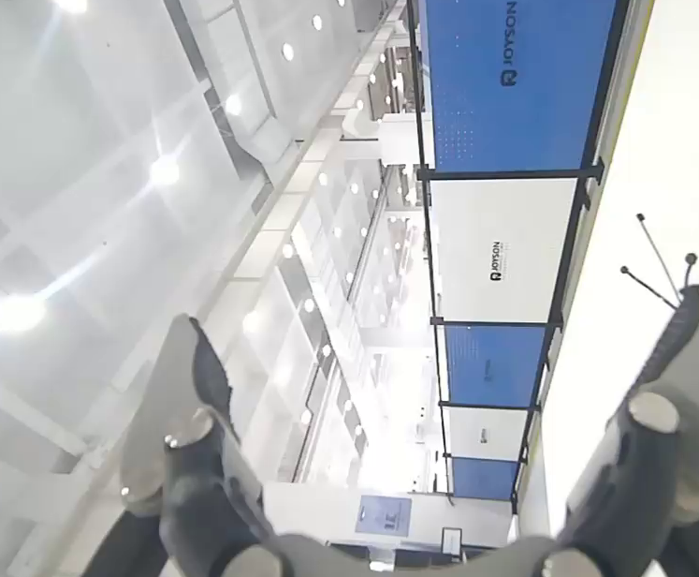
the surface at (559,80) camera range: 163.9 cm
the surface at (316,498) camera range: 461.9 cm
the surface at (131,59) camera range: 384.1 cm
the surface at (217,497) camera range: 7.9 cm
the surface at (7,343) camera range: 334.3 cm
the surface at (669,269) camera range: 28.2 cm
